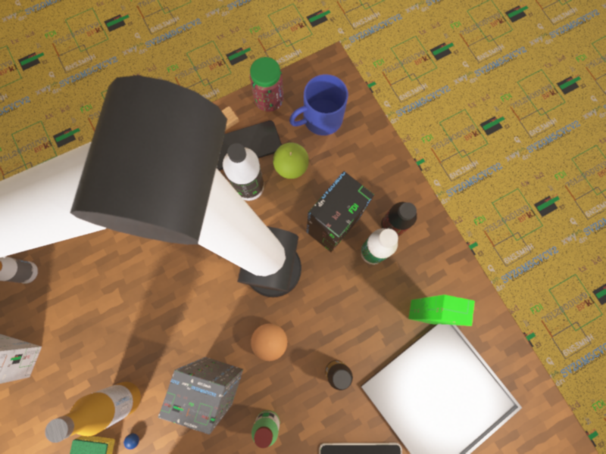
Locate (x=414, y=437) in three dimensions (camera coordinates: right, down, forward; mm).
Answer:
(205, 387, 789)

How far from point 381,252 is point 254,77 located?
1.325 feet

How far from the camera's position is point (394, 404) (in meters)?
0.801

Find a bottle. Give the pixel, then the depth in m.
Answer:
[244,172], 0.741 m

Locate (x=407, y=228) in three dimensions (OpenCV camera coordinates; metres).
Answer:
(0.193, 0.002, 0.790)

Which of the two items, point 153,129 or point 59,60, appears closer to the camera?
point 153,129

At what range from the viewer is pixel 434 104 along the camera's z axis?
1.615 metres

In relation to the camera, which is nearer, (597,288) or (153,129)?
(153,129)

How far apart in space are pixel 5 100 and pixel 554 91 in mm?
2059

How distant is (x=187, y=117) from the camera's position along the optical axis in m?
0.273

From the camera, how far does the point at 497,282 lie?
148.0 cm

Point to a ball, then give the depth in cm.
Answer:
(131,441), 76.2 cm

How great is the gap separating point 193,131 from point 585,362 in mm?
1613

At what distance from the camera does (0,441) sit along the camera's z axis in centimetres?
78.2

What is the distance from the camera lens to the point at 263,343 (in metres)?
0.760

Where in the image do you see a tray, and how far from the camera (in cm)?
(441,394), 80.5 cm

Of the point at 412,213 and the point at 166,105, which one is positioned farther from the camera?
the point at 412,213

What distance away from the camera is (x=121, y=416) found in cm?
72.3

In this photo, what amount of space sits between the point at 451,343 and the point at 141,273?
61.7 cm

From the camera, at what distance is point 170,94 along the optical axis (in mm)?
270
